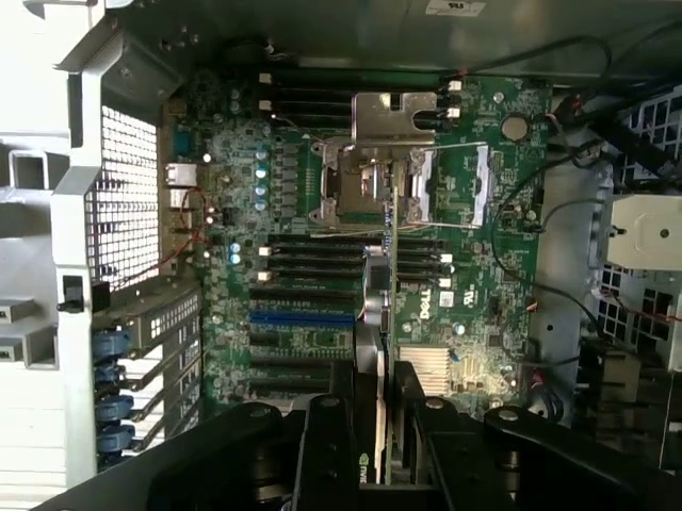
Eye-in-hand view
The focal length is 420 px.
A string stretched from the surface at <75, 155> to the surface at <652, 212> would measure 0.340 m.
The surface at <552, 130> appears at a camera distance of 0.334 m.
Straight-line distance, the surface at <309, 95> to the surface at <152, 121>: 0.120 m.
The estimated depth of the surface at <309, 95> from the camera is 0.335 m.
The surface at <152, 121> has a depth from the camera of 0.301 m.
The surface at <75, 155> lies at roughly 0.214 m from the camera.
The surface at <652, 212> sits 0.264 m from the camera.
